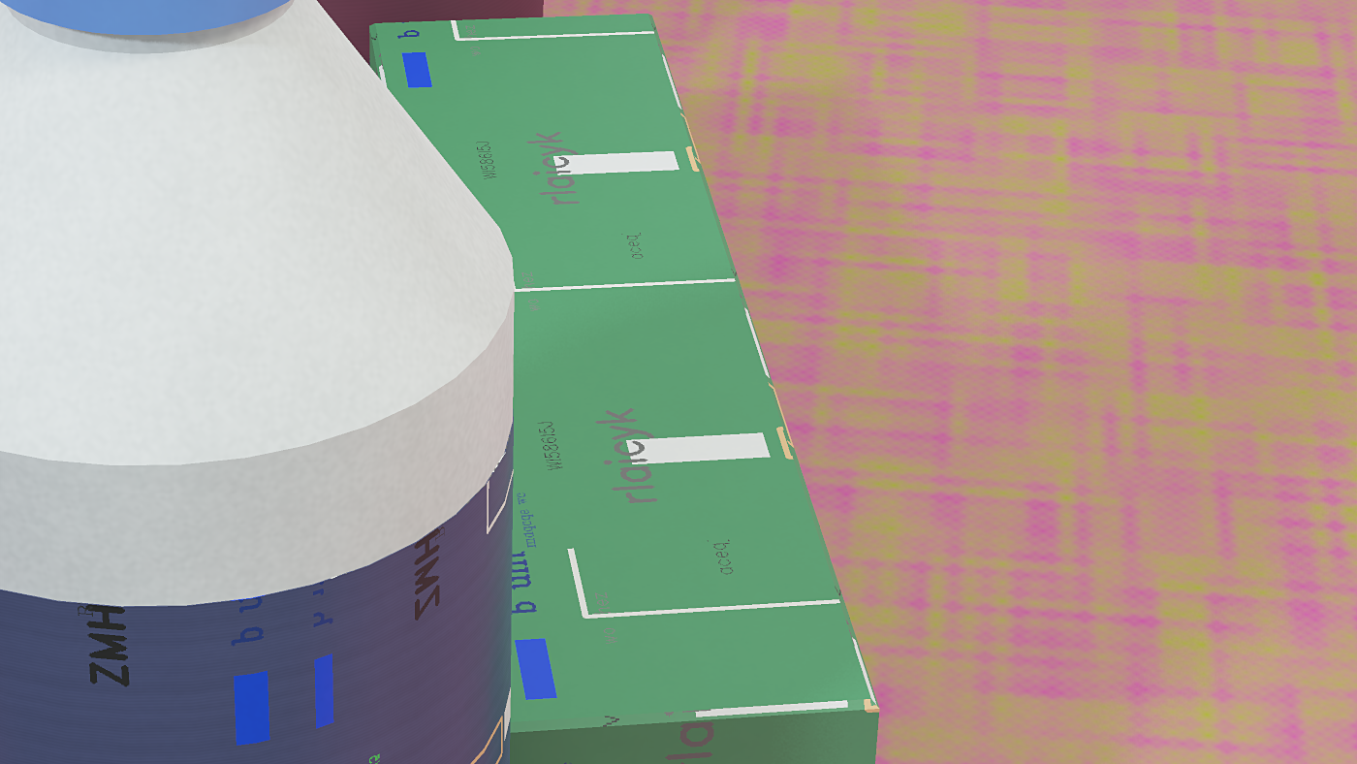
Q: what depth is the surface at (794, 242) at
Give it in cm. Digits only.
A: 55.6
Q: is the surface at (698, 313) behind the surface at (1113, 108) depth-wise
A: no
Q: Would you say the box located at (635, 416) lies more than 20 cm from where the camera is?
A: yes
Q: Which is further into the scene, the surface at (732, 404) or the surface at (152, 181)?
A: surface at (732, 404)
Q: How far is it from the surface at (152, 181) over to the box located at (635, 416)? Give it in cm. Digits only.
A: 14.0
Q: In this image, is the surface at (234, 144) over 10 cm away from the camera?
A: yes
